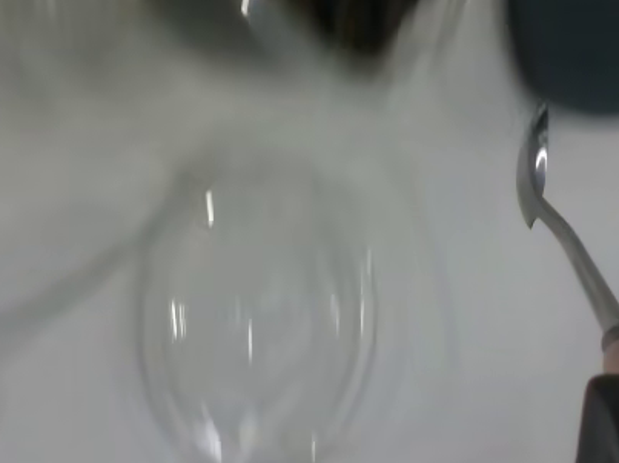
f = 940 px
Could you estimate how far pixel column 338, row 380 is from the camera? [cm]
It's about 29.8 centimeters away.
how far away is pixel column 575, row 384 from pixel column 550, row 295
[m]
Roughly 0.047 meters.
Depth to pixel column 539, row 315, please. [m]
Close to 0.405 meters.
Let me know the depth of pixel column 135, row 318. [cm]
Around 23.7 centimeters.
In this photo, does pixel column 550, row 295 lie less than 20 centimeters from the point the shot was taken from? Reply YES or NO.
NO
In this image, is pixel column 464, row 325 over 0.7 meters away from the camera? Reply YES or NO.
NO
